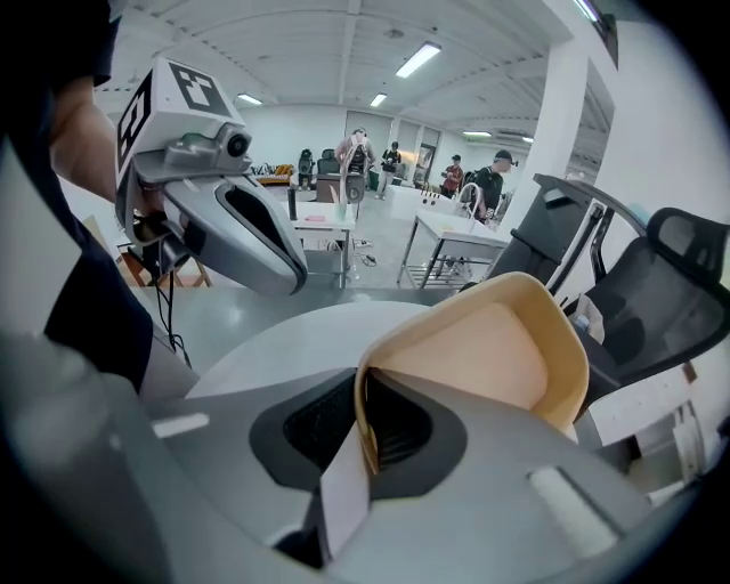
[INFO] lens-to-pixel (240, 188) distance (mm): 120
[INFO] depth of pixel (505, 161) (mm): 1346
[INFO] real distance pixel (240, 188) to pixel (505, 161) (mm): 2448
